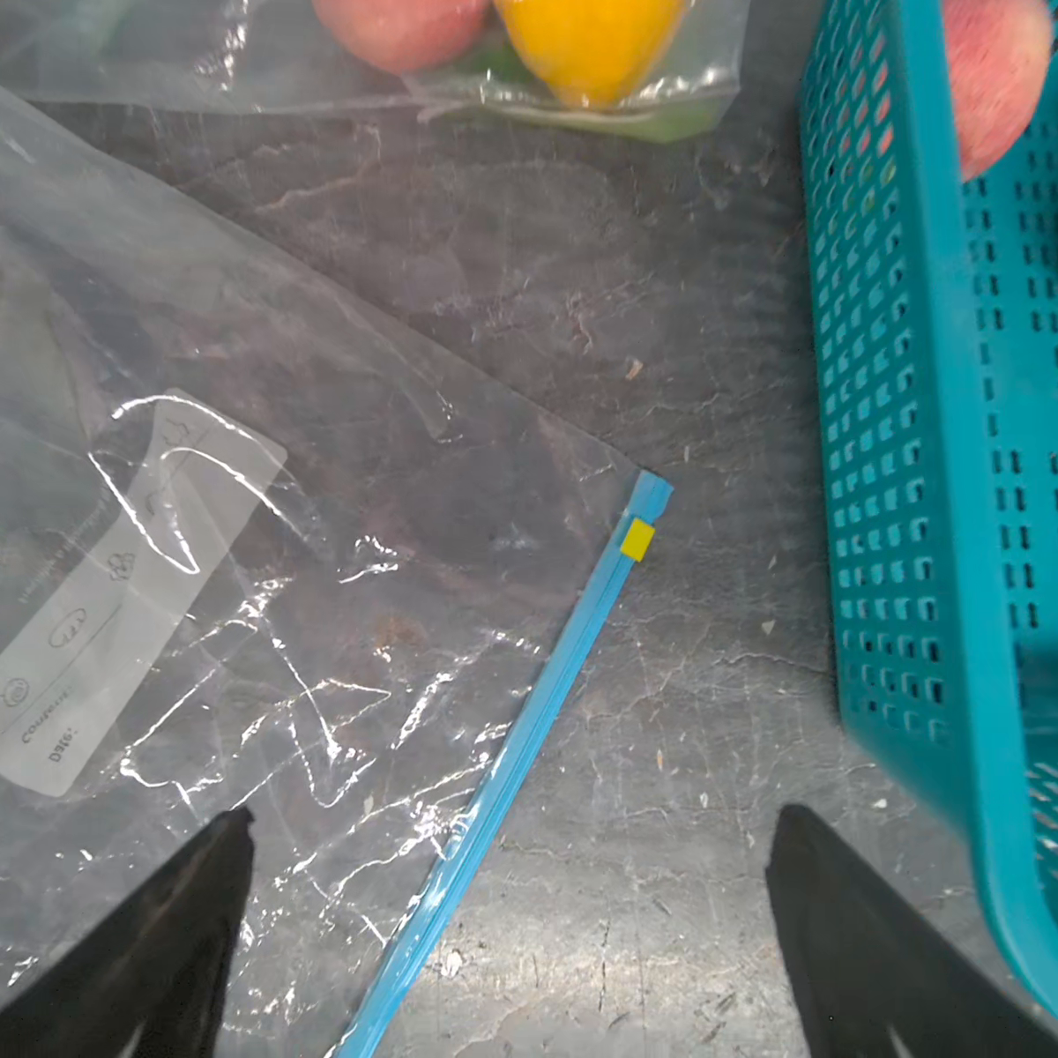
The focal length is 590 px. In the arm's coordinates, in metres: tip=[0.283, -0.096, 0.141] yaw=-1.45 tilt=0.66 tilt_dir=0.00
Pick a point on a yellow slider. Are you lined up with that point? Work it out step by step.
Yellow slider: at (638, 539)
Spot straight below the gripper: (477, 724)
Error right in the image ≈ 0.063 m
Error up in the image ≈ 0.065 m
Image right, in the arm's axes = (cos(yaw), sin(yaw)) = (cos(-1.45), sin(-1.45)) = (0.121, -0.993)
Image up, in the arm's axes = (-sin(yaw), cos(yaw)) = (0.993, 0.121)
Move = error right × image right + error up × image up = 0.063 × (0.121, -0.993) + 0.065 × (0.993, 0.121) = (0.072, -0.055) m
New position = tip + move = (0.283, -0.096) + (0.072, -0.055) = (0.355, -0.151) m
Length of the move = √(0.072² + (-0.055)²) = 0.091 m
Lined up (within 0.02 m)? 0.091 ≥ 0.02, so no
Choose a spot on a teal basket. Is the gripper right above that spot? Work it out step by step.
Teal basket: at (872, 458)
Spot straight below the gripper: (477, 724)
Error right in the image ≈ 0.126 m
Error up in the image ≈ 0.083 m
Image right, in the arm's axes = (cos(yaw), sin(yaw)) = (cos(-1.45), sin(-1.45)) = (0.121, -0.993)
Image up, in the arm's axes = (-sin(yaw), cos(yaw)) = (0.993, 0.121)
Move = error right × image right + error up × image up = 0.126 × (0.121, -0.993) + 0.083 × (0.993, 0.121) = (0.098, -0.115) m
New position = tip + move = (0.283, -0.096) + (0.098, -0.115) = (0.381, -0.211) m
Length of the move = √(0.098² + (-0.115)²) = 0.151 m
Lined up (within 0.02 m)? 0.151 ≥ 0.02, so no
